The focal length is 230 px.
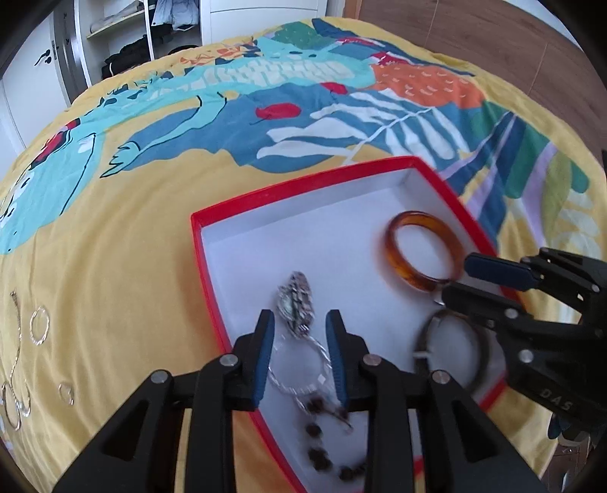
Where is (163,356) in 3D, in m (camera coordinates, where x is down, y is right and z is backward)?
(0.067, -0.091, -0.125)

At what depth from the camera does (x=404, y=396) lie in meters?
0.057

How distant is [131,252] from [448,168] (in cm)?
35.6

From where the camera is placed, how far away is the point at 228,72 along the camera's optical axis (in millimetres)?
368

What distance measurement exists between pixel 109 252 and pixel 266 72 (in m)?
0.436

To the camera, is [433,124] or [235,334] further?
[433,124]

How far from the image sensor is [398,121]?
0.286m

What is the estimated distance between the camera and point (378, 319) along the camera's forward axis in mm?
150

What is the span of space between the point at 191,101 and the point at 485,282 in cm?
45.2

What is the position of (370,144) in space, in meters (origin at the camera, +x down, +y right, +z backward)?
(-0.131, 0.082, -0.244)

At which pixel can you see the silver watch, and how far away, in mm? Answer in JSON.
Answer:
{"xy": [297, 305], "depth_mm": 148}

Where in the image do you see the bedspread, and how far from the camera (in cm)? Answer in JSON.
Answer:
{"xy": [114, 266], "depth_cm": 15.1}

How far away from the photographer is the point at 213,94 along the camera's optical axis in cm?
30.3

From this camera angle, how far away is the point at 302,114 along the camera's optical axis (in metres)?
0.272

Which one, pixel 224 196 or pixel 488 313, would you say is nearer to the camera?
pixel 488 313

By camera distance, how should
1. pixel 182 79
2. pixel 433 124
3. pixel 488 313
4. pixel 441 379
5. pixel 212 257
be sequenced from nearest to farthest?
pixel 441 379 < pixel 488 313 < pixel 212 257 < pixel 433 124 < pixel 182 79

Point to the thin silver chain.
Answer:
(300,366)

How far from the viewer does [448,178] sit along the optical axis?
0.751 ft

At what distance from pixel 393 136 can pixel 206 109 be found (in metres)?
0.270

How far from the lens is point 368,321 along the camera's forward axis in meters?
0.149
